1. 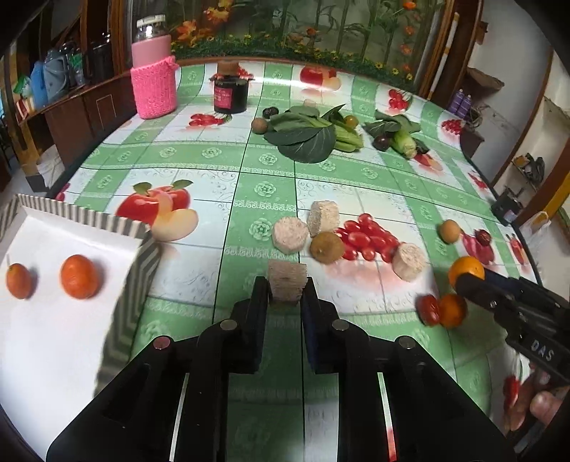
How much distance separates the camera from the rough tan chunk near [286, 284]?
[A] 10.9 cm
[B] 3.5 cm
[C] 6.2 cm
[A]
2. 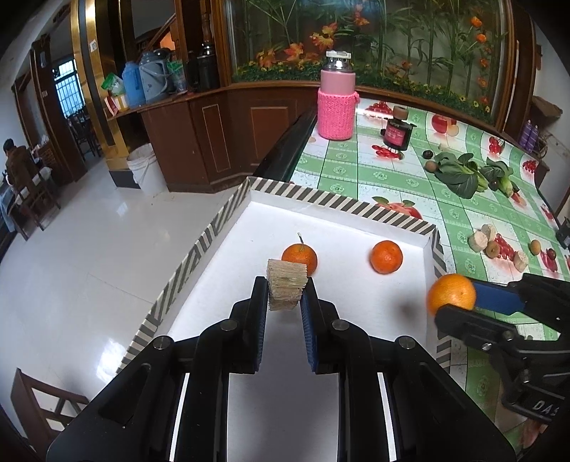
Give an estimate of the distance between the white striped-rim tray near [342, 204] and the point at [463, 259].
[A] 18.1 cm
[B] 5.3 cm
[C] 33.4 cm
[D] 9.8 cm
[A]
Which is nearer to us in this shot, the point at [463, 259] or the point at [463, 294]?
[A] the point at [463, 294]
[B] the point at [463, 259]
[A]
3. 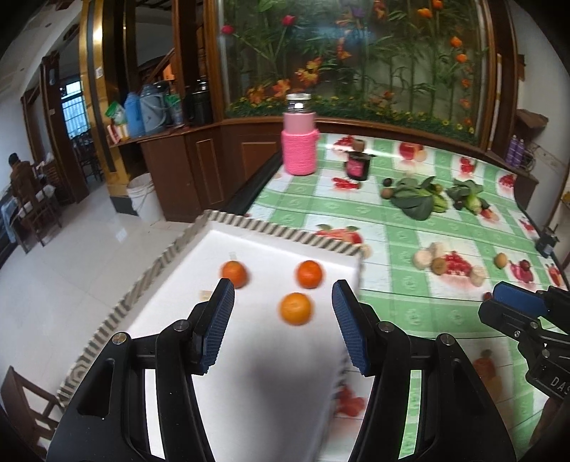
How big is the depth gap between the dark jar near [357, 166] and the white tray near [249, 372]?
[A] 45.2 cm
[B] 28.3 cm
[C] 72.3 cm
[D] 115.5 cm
[B]
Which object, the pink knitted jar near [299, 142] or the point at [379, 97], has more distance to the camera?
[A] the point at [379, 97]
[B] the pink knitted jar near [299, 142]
[A]
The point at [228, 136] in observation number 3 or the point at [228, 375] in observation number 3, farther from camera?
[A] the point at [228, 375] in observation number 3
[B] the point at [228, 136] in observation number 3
[B]
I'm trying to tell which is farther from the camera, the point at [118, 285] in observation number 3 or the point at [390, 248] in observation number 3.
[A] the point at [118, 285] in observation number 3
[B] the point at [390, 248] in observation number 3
[A]
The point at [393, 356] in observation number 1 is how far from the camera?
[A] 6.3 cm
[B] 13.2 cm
[A]
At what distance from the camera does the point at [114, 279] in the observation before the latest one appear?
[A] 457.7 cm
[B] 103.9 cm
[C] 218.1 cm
[B]
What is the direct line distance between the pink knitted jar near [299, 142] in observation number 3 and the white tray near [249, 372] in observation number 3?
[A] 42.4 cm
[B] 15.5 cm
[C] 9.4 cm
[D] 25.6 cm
[A]
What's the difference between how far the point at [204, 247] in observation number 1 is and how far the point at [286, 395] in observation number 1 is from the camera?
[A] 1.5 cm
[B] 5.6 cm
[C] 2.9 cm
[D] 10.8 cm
[B]
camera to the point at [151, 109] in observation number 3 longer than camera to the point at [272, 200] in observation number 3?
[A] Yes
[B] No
[A]
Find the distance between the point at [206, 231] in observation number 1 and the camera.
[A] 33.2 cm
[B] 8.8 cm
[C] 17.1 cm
[C]
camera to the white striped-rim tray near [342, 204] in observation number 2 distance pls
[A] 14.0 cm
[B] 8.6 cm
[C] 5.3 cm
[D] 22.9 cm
[D]
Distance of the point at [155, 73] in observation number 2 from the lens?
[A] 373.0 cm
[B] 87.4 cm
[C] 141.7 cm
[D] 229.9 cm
[B]
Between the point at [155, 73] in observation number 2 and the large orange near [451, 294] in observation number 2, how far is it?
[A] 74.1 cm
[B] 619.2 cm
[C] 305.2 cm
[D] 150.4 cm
[D]
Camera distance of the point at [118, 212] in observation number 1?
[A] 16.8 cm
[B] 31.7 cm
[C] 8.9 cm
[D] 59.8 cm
[A]
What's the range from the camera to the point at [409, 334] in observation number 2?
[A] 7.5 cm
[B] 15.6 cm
[B]
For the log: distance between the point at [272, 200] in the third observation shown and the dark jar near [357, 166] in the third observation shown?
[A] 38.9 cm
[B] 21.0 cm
[B]
